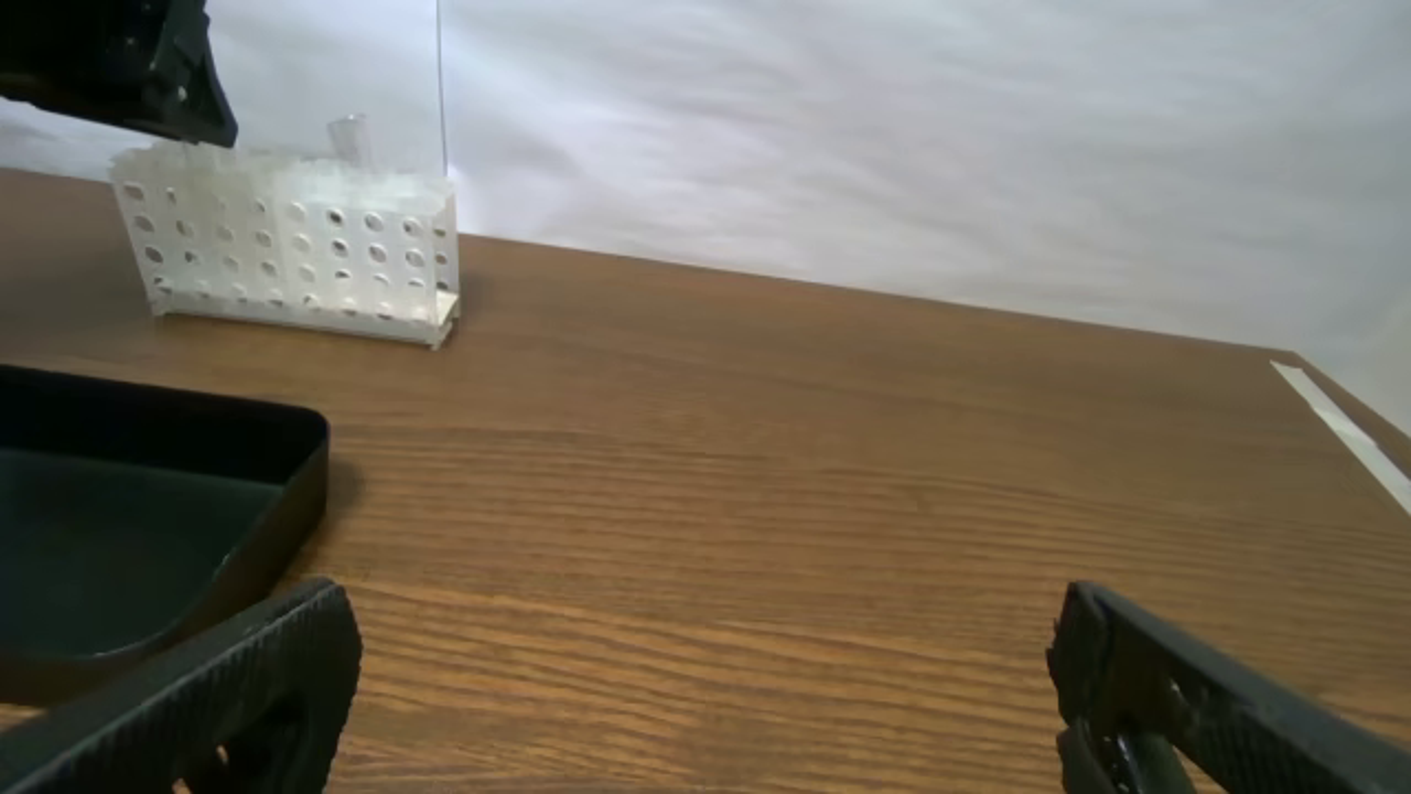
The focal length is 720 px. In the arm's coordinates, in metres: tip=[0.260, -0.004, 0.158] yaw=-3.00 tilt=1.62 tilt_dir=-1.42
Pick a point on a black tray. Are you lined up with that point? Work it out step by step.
Black tray: at (164, 481)
Where the gripper would land if it went straight down: below the image
Gap right in the image ≈ -0.240 m
Gap up in the image ≈ 0.174 m
Image right, in the arm's axes = (cos(yaw), sin(yaw)) = (cos(-3.00), sin(-3.00)) = (-0.990, -0.141)
Image up, in the arm's axes = (-sin(yaw), cos(yaw)) = (0.141, -0.990)
Move = gap right · image right + gap up · image up = -0.240 · (-0.990, -0.141) + 0.174 · (0.141, -0.990) = (0.262, -0.138) m
New position = tip + move = (0.260, -0.004) + (0.262, -0.138) = (0.522, -0.142) m
Length of the move = √(0.262² + (-0.138)²) = 0.296 m
Lined up (within 0.02 m)? 0.296 ≥ 0.02, so no
